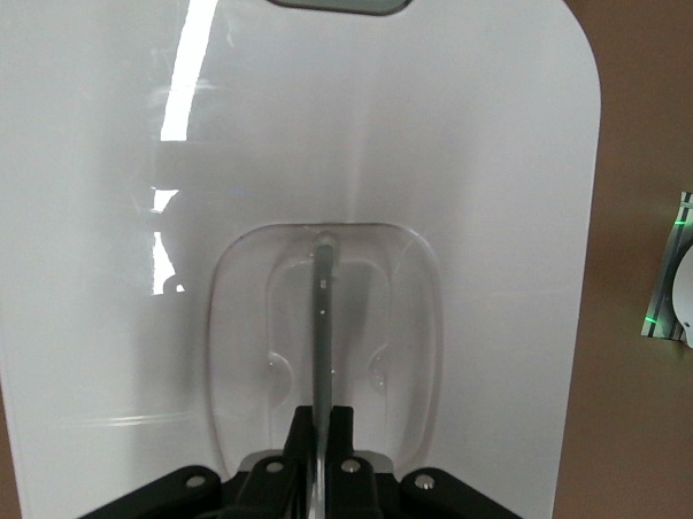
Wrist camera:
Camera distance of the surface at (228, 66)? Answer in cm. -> 17.9 cm
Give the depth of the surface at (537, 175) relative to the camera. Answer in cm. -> 20.6 cm
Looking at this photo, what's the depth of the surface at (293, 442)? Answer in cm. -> 13.3 cm
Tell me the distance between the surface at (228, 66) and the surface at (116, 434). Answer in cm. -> 15.8 cm
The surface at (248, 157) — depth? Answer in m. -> 0.186 m
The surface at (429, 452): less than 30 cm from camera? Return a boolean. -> true
